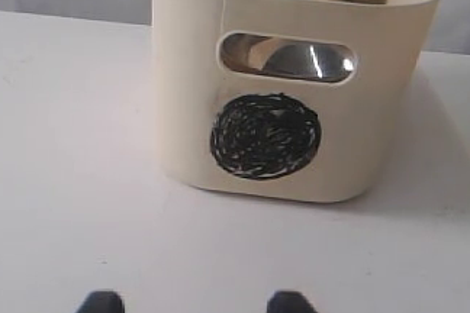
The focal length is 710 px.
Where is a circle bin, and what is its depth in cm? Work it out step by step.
Location: (241, 132)
Edge pixels: (153, 34), (415, 65)
Apparent span = √((415 - 153)² + (65 - 34)²) = 264 px
Real span ≈ 15.7 cm
Distance from the camera = focal length · real span / apparent span = 710 · 15.7 / 264 = 42.2 cm
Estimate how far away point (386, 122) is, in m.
0.445
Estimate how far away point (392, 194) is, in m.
0.495
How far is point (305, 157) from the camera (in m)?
0.445
